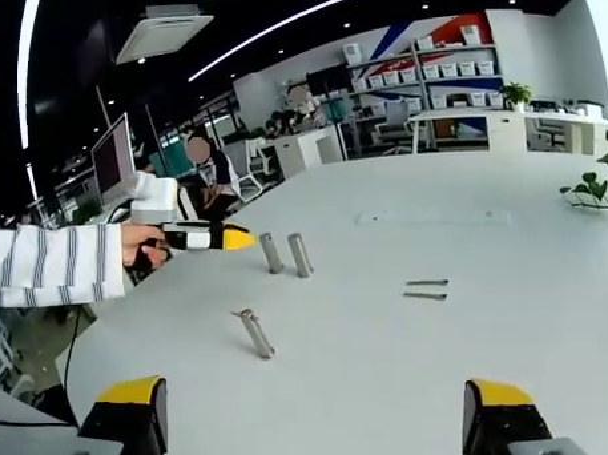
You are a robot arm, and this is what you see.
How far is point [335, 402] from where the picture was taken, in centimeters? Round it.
The estimated depth of point [335, 402] from the camera is 21 centimeters.
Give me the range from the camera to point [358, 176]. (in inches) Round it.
Relative to the camera, point [358, 176] sits at a depth of 35 inches.
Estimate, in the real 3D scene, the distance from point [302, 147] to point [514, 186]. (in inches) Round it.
A string stretched from point [302, 147] to point [514, 186] would measure 131 inches.
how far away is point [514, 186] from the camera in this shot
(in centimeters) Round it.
The estimated depth of point [514, 186] from the camera is 51 centimeters.
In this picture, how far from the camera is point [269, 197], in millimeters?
In this image, the depth of point [269, 197] is roughly 943 millimeters.
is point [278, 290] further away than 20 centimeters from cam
yes
